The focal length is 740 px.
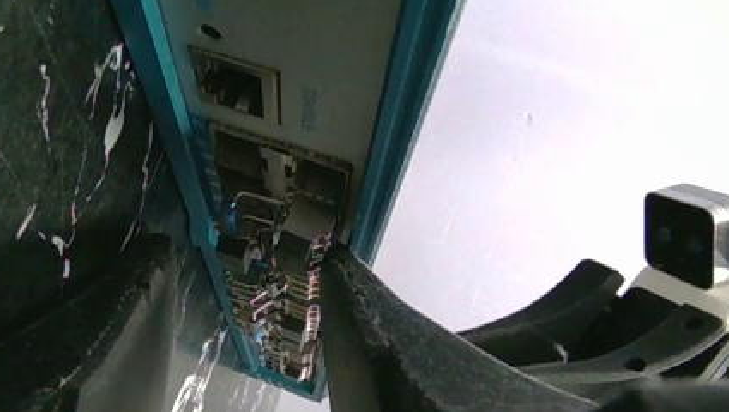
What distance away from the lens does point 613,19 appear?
801 millimetres

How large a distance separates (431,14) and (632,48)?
778 millimetres

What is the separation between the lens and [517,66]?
2.634ft

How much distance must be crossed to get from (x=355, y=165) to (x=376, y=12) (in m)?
0.040

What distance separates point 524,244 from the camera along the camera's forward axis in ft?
2.633

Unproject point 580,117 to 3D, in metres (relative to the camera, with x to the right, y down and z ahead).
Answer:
(0.220, -0.093, 0.802)

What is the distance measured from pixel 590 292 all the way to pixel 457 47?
475 mm

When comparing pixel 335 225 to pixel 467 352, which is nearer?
pixel 467 352

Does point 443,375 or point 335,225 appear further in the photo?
point 335,225

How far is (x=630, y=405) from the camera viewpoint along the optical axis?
0.118 ft

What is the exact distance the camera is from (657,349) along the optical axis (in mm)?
333

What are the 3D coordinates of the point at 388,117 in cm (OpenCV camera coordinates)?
(0.3, -1.2, 10.3)

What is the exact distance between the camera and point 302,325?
0.224m

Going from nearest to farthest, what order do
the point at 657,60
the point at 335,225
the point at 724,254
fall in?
1. the point at 335,225
2. the point at 724,254
3. the point at 657,60

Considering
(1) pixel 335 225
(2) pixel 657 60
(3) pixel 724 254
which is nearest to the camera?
(1) pixel 335 225

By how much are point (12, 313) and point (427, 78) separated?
63mm

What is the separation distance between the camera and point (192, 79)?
0.108 m

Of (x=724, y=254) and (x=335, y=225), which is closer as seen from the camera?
(x=335, y=225)

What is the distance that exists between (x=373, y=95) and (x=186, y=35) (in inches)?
1.05

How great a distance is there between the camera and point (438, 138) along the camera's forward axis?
0.803 m

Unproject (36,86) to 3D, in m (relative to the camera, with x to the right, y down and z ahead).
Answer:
(-0.038, -0.014, 0.082)

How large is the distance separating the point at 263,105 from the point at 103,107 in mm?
23

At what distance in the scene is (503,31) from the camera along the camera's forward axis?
803 millimetres
